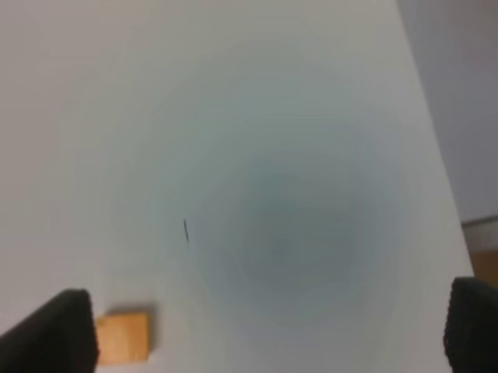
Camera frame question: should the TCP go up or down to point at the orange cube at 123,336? down
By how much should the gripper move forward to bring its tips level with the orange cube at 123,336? 209 millimeters
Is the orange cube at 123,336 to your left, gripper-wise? yes
